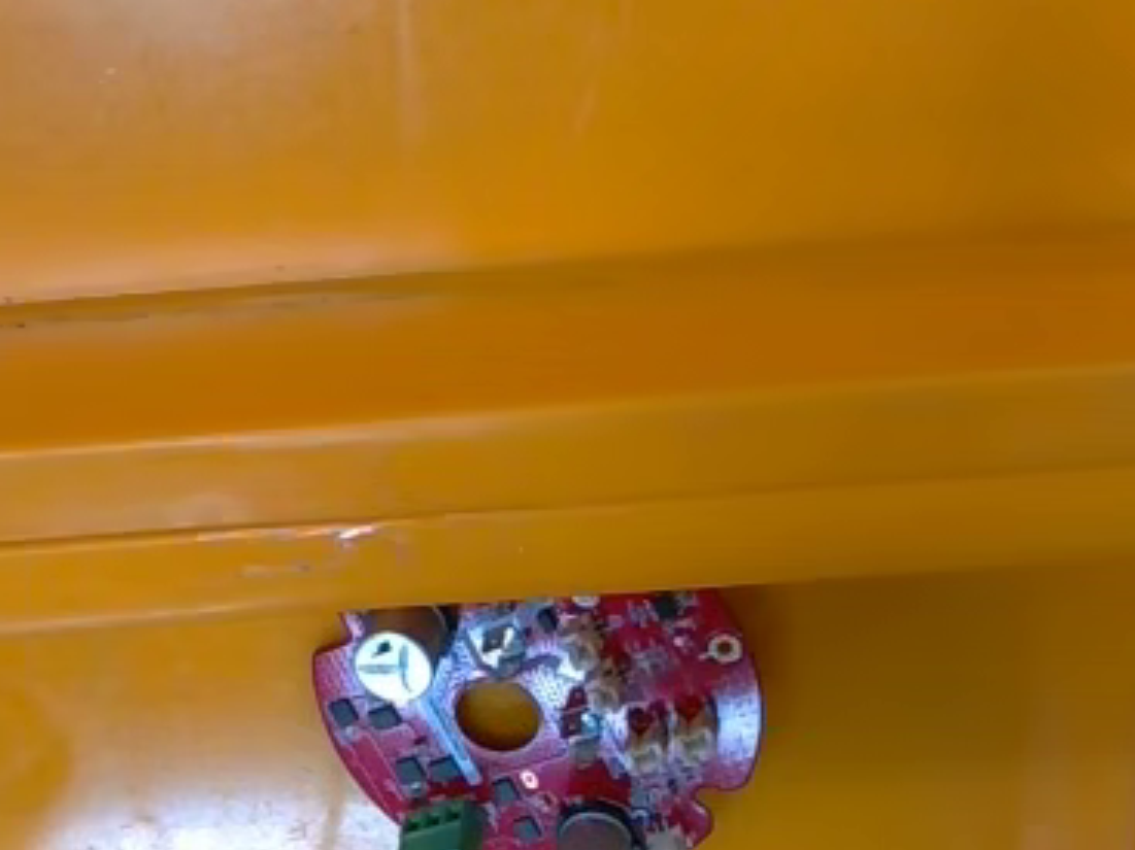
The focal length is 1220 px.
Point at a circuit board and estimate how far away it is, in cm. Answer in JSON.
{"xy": [644, 715], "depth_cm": 24.0}
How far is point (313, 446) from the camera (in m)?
0.17
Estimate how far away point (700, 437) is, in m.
0.17
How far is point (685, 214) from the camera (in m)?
0.22
